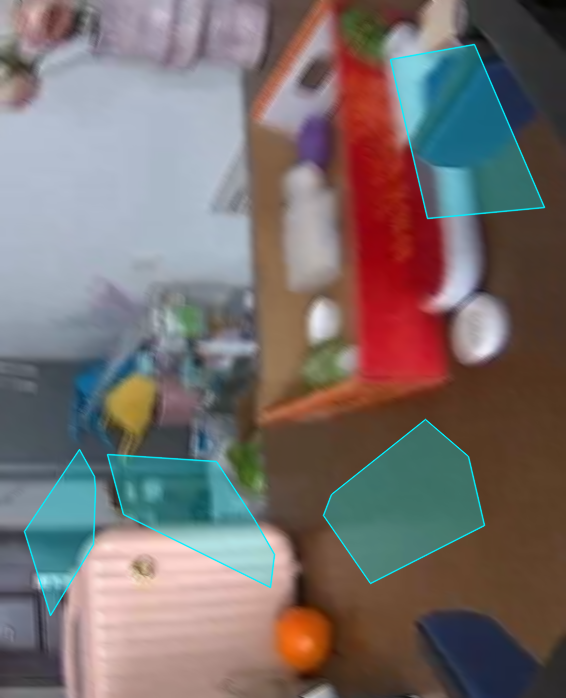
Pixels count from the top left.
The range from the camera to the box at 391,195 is 19.4 inches.
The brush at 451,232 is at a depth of 17.3 inches.
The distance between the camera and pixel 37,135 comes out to 58.4 inches.
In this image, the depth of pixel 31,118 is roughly 55.7 inches.
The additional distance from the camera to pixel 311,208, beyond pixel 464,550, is 7.9 inches.
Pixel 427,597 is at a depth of 19.2 inches.
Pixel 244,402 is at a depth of 107.9 inches.
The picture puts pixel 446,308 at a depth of 18.1 inches.
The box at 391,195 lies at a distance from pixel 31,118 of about 46.8 inches.
